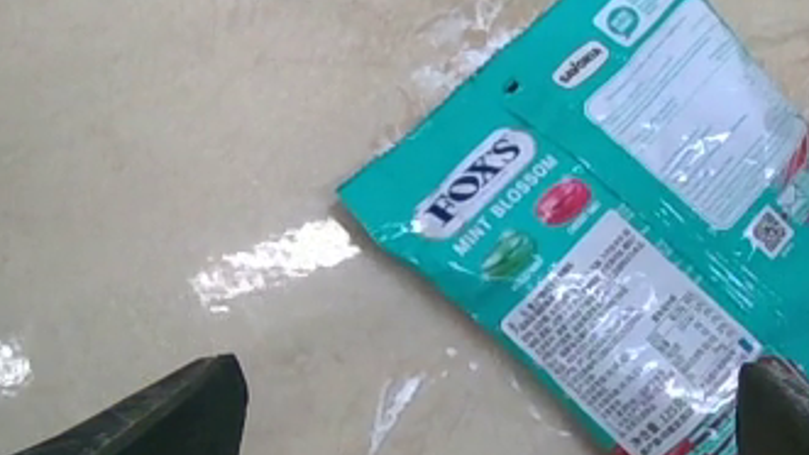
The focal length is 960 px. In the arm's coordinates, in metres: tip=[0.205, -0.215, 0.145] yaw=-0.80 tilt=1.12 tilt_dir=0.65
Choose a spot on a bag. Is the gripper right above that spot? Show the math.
Bag: pixel (617, 196)
Where the gripper would land: (385, 431)
Error right in the image ≈ 0.063 m
Error up in the image ≈ 0.067 m
Image right, in the arm's axes = (cos(yaw), sin(yaw)) = (cos(-0.80), sin(-0.80)) = (0.697, -0.717)
Image up, in the arm's axes = (-sin(yaw), cos(yaw)) = (0.717, 0.697)
Move = error right × image right + error up × image up = 0.063 × (0.697, -0.717) + 0.067 × (0.717, 0.697) = (0.092, 0.002) m
New position = tip + move = (0.205, -0.215) + (0.092, 0.002) = (0.297, -0.213) m
Distance to move = √(0.092² + 0.002²) = 0.092 m
Lined up (within 0.02 m)? 0.092 ≥ 0.02, so no
